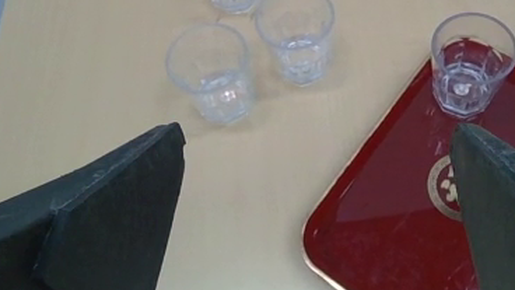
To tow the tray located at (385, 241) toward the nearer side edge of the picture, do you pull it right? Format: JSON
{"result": "yes"}
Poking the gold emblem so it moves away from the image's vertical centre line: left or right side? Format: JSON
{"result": "left"}
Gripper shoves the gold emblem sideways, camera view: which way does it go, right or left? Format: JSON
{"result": "right"}
